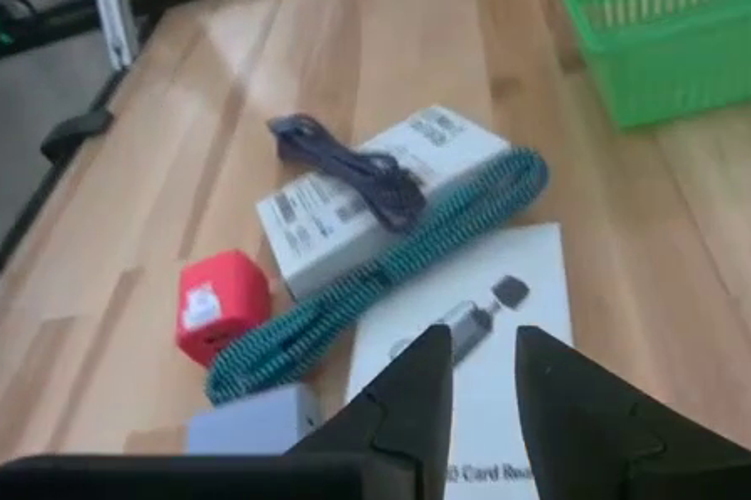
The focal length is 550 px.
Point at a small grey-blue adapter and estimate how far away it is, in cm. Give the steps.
Position in the image: (245, 427)
Edge pixels: (187, 448), (318, 408)
Size in pixels = √((318 - 187)² + (448 - 408)²) = 137 px
Actual size ≈ 4.8 cm
Depth = focal length × actual size / size in pixels = 550 × 4.8 / 137 = 19.3 cm
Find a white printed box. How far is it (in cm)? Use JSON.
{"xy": [356, 198], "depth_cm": 25.2}
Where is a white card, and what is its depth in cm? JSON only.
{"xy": [471, 341], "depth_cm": 20.3}
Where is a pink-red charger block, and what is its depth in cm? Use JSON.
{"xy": [218, 306], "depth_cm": 22.8}
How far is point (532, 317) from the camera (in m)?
0.20
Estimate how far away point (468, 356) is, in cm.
20.0
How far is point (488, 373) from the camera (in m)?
0.19
